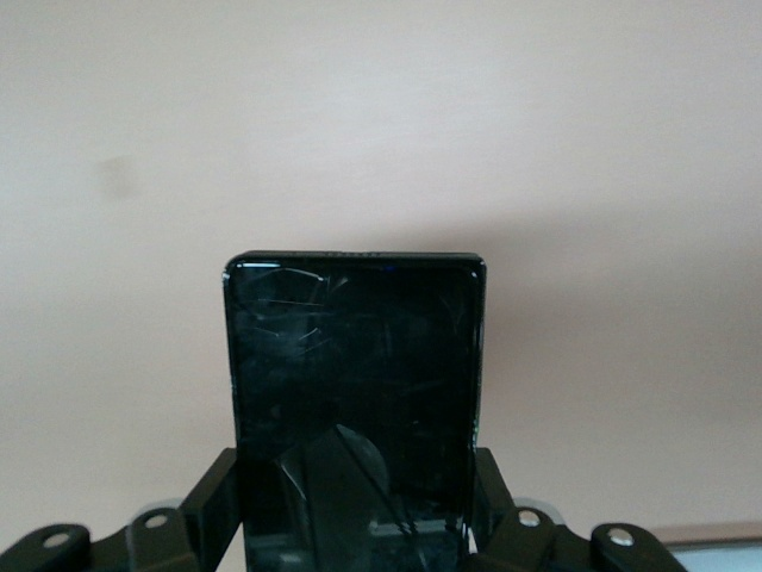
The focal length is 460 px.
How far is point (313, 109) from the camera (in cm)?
32.2
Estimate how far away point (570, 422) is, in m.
0.365
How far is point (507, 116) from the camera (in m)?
0.313
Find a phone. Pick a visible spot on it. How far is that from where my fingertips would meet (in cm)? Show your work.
Where the fingertips would meet: at (355, 466), depth ~ 16.4 cm
Phone: at (355, 348), depth ~ 12.9 cm
Forward = object depth - fingertip depth = 12.9 - 16.4 = -3.5 cm
Right of the fingertips ~ 0.2 cm
Down from the fingertips ~ -4.6 cm
Distance = sqrt(forward**2 + right**2 + down**2) = sqrt((-3.5)**2 + 0.2**2 + (-4.6)**2) = 5.8 cm
